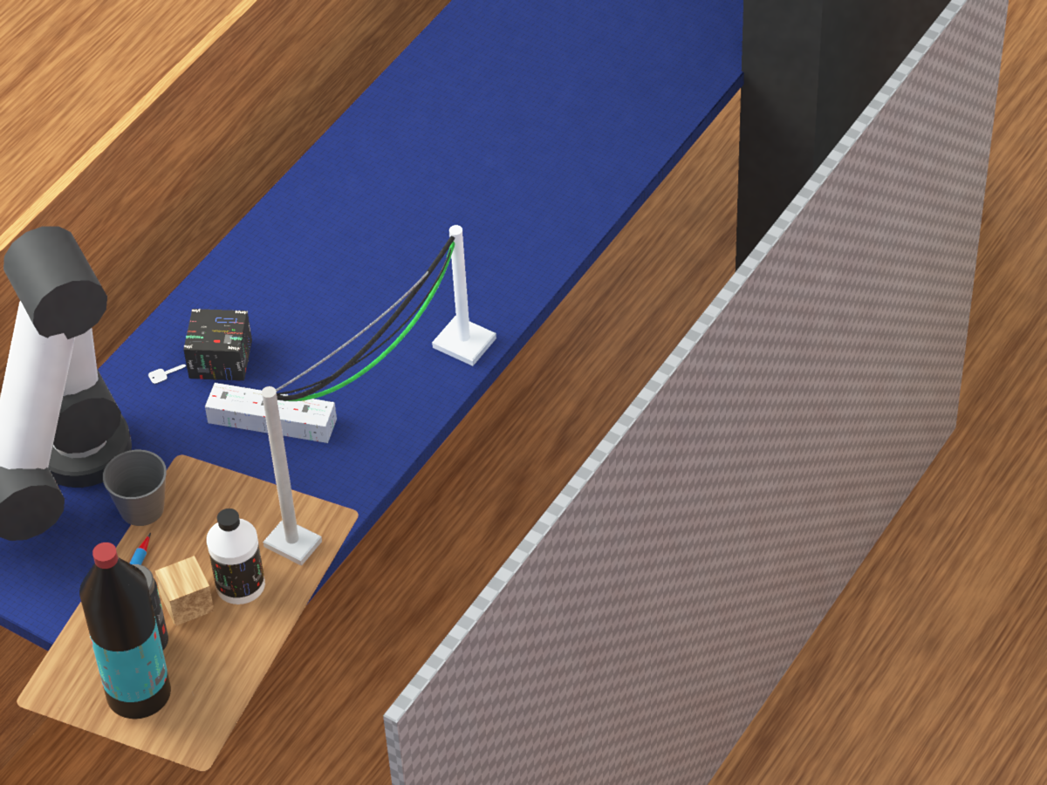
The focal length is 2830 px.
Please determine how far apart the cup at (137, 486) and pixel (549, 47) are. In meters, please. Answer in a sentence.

That's roughly 1.09 meters.

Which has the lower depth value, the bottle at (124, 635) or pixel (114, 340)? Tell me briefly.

Should be the bottle at (124, 635).

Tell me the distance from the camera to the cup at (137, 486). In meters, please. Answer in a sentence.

It's 4.04 meters away.

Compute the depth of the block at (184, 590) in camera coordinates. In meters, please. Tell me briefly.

3.86 meters.

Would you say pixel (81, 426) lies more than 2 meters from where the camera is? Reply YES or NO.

YES

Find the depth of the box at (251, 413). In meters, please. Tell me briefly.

About 4.09 meters.

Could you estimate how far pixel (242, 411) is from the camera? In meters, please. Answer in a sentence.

The camera is 4.10 meters from pixel (242, 411).

